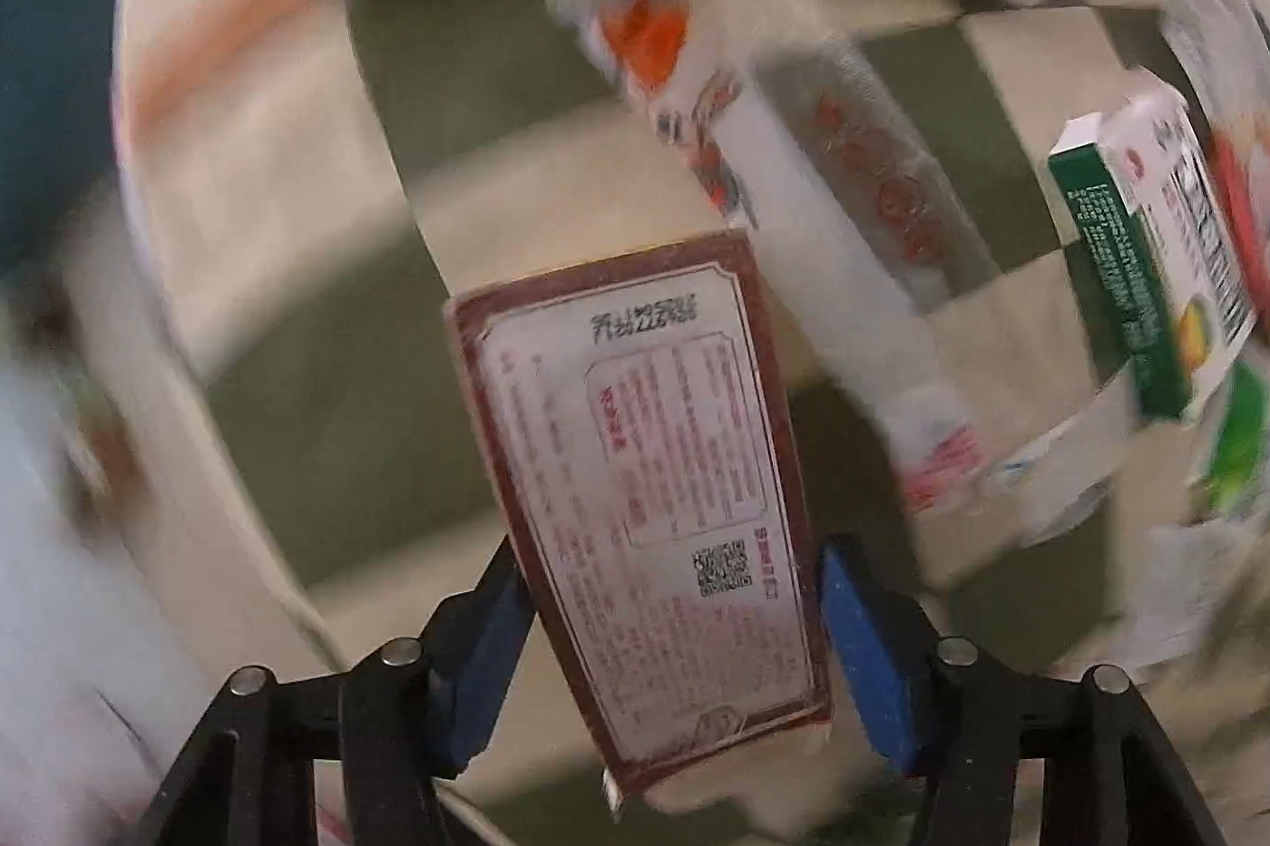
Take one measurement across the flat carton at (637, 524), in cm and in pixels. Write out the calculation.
True span ≈ 5.5 cm
Endpoints: (517, 557), (801, 481)
Apparent span = √((801 − 517)² + (557 − 481)²) = 294 px
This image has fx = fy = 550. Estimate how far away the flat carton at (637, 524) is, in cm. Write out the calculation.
Depth = focal length × true span ÷ apparent span = 550 × 5.5 ÷ 294 = 10.3 cm
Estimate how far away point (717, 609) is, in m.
0.103
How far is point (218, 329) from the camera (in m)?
0.116
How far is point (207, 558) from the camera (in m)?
0.095
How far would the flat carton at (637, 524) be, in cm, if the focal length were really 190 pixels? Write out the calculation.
Depth = focal length × true span ÷ apparent span = 190 × 5.5 ÷ 294 = 3.6 cm
